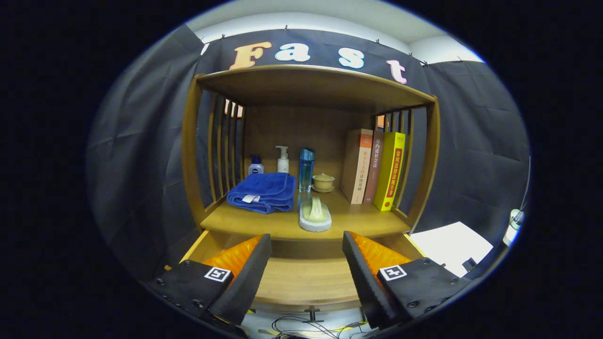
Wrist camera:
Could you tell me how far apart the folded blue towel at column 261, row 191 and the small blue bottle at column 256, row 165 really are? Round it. That's roughly 19 centimeters.
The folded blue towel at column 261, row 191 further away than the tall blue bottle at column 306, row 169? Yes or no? no
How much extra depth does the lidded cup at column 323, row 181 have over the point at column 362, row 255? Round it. The lidded cup at column 323, row 181 is farther by 46 centimeters.
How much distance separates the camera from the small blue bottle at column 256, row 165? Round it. About 58 centimeters from the camera.
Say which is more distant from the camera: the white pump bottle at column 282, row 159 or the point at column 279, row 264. That's the white pump bottle at column 282, row 159.
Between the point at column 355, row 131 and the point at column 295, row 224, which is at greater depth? The point at column 355, row 131 is farther.
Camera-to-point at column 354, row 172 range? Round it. It's roughly 49 centimeters from the lens.
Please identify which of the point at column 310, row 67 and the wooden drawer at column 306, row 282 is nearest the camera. The point at column 310, row 67, by the look of it.
